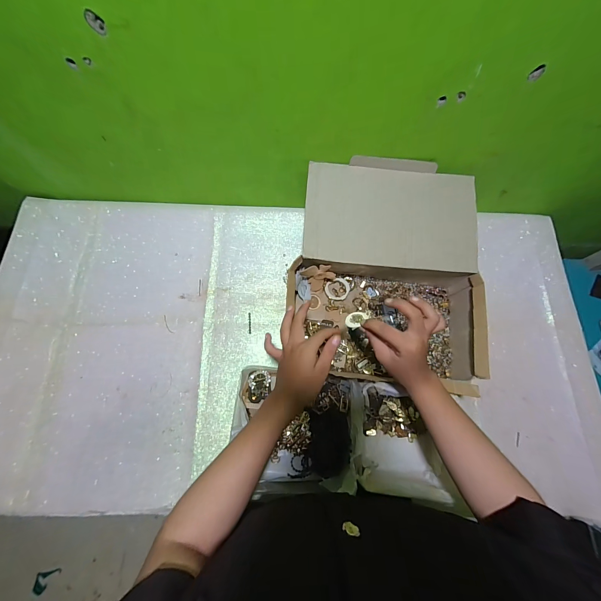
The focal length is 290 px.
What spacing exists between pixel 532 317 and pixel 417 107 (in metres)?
0.472

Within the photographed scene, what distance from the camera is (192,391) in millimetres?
532

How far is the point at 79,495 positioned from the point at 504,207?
0.985m

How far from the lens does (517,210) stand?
2.128 feet

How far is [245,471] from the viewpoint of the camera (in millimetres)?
344

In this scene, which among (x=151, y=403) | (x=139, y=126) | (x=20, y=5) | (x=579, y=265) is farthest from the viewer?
(x=579, y=265)

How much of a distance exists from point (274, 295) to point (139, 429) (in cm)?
34.5

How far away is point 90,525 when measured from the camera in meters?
1.047

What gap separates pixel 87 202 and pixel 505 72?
79.2 centimetres

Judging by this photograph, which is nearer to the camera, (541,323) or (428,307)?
(428,307)

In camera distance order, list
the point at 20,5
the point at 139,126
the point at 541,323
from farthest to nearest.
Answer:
the point at 541,323 > the point at 139,126 > the point at 20,5

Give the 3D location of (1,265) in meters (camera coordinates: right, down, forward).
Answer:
(-0.598, -0.070, 0.571)

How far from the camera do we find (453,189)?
52.4 cm

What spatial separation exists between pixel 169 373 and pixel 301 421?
0.875 ft

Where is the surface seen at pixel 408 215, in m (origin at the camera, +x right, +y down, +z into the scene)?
(0.197, -0.156, 0.521)

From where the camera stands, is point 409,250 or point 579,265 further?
point 579,265

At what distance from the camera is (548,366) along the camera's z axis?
1.832ft

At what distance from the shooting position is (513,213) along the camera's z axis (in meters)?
0.653

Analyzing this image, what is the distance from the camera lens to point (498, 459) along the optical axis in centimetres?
34.9

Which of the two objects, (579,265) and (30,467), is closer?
(30,467)

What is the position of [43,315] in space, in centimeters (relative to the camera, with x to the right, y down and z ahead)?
(-50.1, 2.9, 55.5)

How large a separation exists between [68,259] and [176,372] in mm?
333

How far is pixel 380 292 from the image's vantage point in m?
0.592
